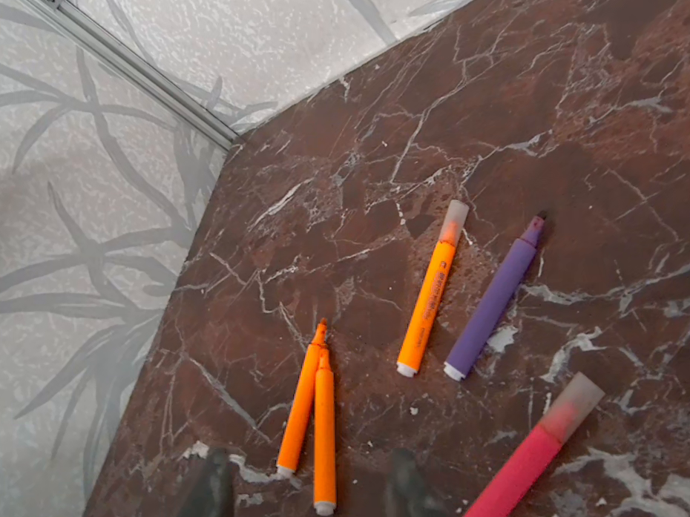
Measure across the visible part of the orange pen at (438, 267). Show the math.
Real size ≈ 13.4 cm
Opposite edges: (404, 375), (460, 202)
Apparent size = √((460 - 404)² + (375 - 202)²) = 182 px
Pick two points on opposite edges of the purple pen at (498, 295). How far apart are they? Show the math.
Real size ≈ 11.9 cm
Opposite edges: (451, 377), (544, 217)
Apparent size = √((544 - 451)² + (377 - 217)²) = 185 px
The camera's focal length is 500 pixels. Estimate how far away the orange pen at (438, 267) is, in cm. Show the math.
Depth = focal length · real size / apparent size = 500 · 13.4 / 182 = 36.8 cm
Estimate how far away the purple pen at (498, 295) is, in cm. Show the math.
Depth = focal length · real size / apparent size = 500 · 11.9 / 185 = 32.2 cm
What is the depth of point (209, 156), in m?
0.94
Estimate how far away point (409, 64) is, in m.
0.59
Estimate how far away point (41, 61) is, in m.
0.78
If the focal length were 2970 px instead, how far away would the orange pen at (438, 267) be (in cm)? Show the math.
Depth = focal length · real size / apparent size = 2970 · 13.4 / 182 = 218.7 cm
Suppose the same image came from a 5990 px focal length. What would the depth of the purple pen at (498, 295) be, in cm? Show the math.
Depth = focal length · real size / apparent size = 5990 · 11.9 / 185 = 385.3 cm
